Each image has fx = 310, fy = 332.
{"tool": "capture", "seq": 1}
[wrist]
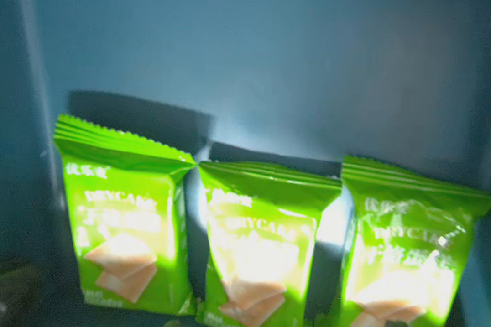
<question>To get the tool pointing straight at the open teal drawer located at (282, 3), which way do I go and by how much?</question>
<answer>left: 0.007 m, up: 0.082 m</answer>
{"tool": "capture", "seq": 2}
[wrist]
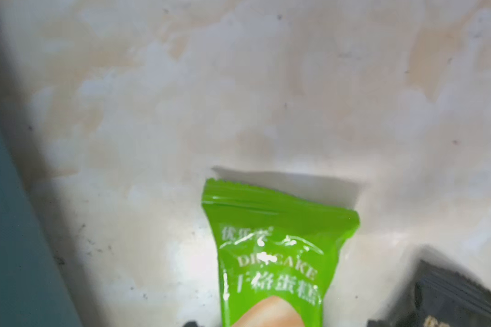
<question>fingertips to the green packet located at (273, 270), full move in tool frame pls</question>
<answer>left: 0.010 m, up: 0.004 m, forward: 0.016 m</answer>
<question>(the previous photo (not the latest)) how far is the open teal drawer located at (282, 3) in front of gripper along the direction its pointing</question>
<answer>~0.047 m</answer>
